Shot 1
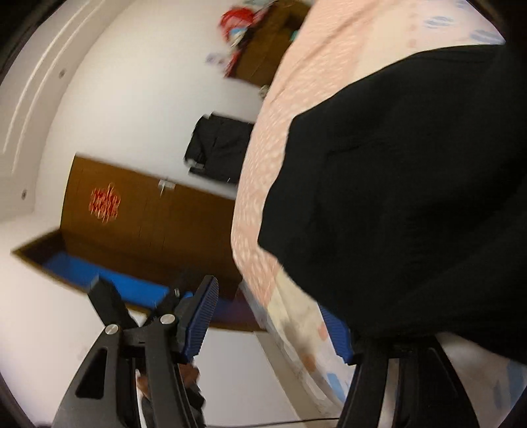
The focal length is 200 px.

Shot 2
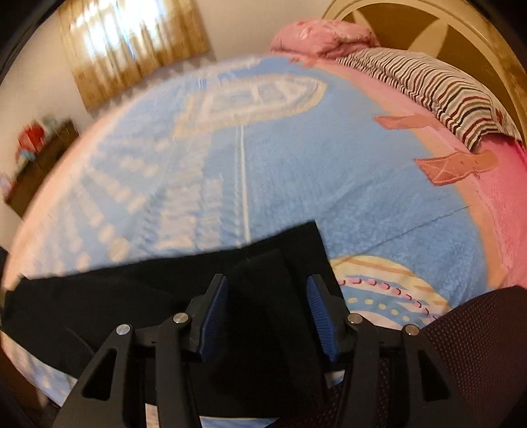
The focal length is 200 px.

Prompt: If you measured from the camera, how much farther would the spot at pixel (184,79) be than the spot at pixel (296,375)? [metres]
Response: about 0.71 meters

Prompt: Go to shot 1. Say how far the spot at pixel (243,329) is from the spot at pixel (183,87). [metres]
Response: about 2.35 meters

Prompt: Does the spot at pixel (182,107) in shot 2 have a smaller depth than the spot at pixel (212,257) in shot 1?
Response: yes

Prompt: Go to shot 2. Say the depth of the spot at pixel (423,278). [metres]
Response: about 0.12 meters

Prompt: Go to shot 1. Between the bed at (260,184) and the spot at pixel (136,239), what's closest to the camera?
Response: the bed at (260,184)

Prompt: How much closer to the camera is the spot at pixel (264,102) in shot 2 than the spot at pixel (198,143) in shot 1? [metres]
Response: 1.36 meters

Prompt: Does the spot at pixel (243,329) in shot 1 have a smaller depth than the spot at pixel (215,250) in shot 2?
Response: no

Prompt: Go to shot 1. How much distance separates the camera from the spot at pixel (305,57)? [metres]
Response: about 0.33 meters

